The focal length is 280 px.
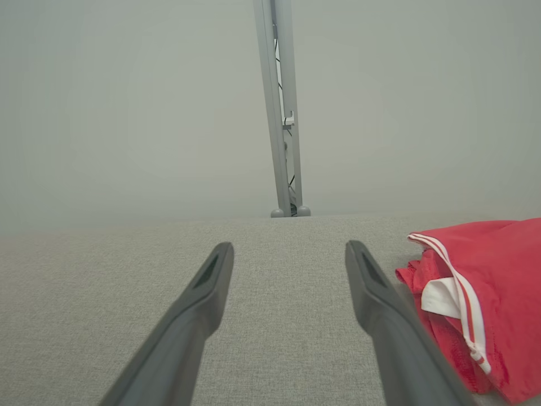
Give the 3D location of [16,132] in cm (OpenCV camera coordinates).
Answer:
(-69.2, -19.0, 78.2)

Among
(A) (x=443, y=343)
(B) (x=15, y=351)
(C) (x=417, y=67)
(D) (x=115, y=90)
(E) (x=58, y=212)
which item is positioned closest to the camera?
(A) (x=443, y=343)

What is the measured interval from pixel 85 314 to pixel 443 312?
38.1 centimetres

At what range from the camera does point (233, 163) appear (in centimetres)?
76.7

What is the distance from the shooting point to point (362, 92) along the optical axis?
663mm

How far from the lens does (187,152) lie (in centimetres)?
76.7

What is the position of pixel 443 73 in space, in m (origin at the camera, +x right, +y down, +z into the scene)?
(0.387, -0.291, 0.617)

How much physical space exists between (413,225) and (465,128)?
1.309 feet

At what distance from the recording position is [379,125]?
2.246 feet

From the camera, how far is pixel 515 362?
0.175 meters

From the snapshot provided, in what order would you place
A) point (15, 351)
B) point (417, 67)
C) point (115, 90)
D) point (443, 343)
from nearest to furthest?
point (443, 343) → point (15, 351) → point (417, 67) → point (115, 90)

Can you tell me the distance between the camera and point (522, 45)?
0.567 m

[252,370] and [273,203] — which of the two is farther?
[273,203]

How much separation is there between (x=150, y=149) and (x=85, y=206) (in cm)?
29.3

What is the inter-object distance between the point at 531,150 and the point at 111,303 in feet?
3.038

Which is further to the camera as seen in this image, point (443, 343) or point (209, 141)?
point (209, 141)

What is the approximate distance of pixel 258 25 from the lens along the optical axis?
639mm

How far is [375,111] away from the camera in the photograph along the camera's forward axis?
67.5 centimetres

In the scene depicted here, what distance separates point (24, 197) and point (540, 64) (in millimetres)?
1394

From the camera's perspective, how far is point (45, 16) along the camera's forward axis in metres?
0.669

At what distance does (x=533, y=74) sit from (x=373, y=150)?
373 millimetres

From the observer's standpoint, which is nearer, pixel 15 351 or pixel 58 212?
pixel 15 351

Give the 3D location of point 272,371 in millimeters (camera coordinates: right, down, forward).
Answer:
(1, 149, 233)
